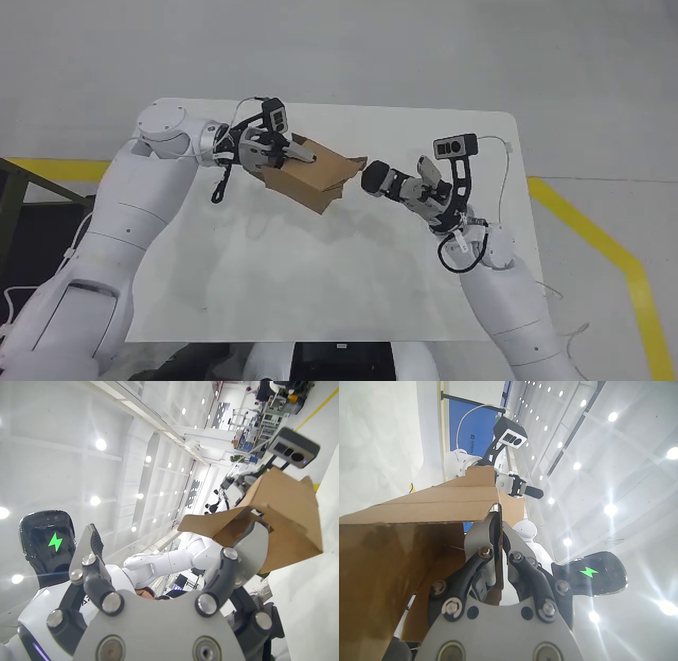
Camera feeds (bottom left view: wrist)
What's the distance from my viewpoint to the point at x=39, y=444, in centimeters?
approx. 229.1 cm

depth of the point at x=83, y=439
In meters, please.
approx. 2.818 m

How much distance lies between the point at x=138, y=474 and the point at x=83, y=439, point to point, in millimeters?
approx. 1595 mm

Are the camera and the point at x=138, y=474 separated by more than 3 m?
yep

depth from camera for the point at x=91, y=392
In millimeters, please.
approx. 2545 mm

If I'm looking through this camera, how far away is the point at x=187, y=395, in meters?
approx. 3.905 m

